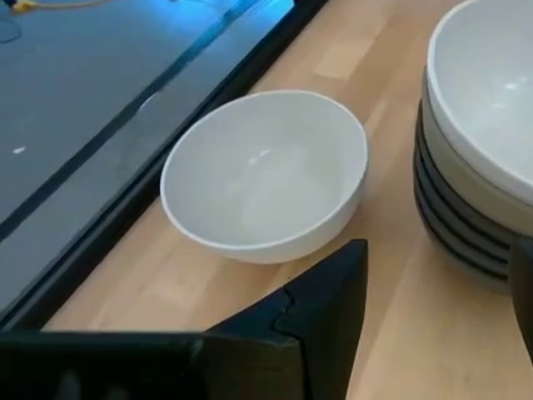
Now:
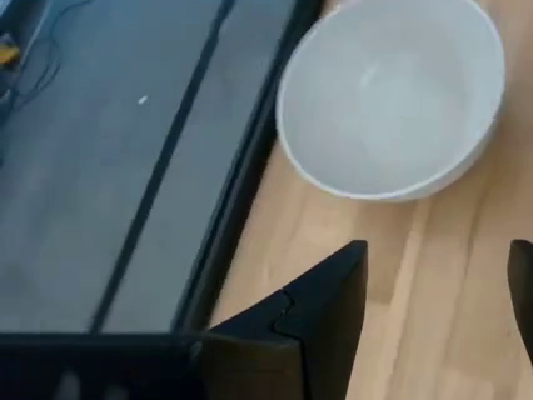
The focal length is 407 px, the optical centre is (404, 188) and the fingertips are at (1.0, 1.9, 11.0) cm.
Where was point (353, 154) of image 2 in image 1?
[227, 216]
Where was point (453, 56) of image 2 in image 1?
[332, 156]
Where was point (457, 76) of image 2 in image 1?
[332, 172]
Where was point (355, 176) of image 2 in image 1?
[223, 232]
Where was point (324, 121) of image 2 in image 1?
[207, 183]
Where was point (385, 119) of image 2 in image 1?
[265, 194]
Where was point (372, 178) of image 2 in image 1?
[238, 238]
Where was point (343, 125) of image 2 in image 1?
[224, 189]
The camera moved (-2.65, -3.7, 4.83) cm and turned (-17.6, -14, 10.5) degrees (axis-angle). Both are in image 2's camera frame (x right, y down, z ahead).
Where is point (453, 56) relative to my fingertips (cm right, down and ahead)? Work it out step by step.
In image 1: (332, 156)
Lens distortion: small
Without the rotation = (332, 156) rotated by (17.6, 14, -10.5) degrees = (414, 30)
Shift in x = 414 - 453 = -39 px
Pixels from centre = 414 - 404 = 10 px
Depth = (focal length · move right - pixels from centre · move ahead) / shift = (407 · (-2.65) - 10 · 4.83) / (-39) = (-1078.55 - 48.3) / (-39) = -1126.85 / (-39) = 28.9 cm
Right of the camera = (x - centre x) · depth / focal length = (453 - 404) · 28.9 / 407 = 3.5 cm
Down from the camera = (y - centre y) · depth / focal length = (56 - 188) · 28.9 / 407 = -9.4 cm
Offset = (right, down, depth) - fingertips = (3.5, -9.4, 28.9) - (1.0, 1.9, 11.0) = (2.5, -11.3, 17.9) cm
Between the fingers? no
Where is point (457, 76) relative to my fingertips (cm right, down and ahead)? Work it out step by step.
In image 1: (332, 172)
Lens distortion: small
Without the rotation = (332, 172) rotated by (17.6, 14, -10.5) degrees = (418, 47)
Shift in x = 418 - 457 = -39 px
Pixels from centre = 418 - 404 = 14 px
Depth = (focal length · move right - pixels from centre · move ahead) / shift = (407 · (-2.65) - 14 · 4.83) / (-39) = (-1078.55 - 67.62) / (-39) = -1146.17 / (-39) = 29.4 cm
Right of the camera = (x - centre x) · depth / focal length = (457 - 404) · 29.4 / 407 = 3.8 cm
Down from the camera = (y - centre y) · depth / focal length = (76 - 188) · 29.4 / 407 = -8.1 cm
Offset = (right, down, depth) - fingertips = (3.8, -8.1, 29.4) - (1.0, 1.9, 11.0) = (2.8, -10.0, 18.4) cm
Between the fingers? no
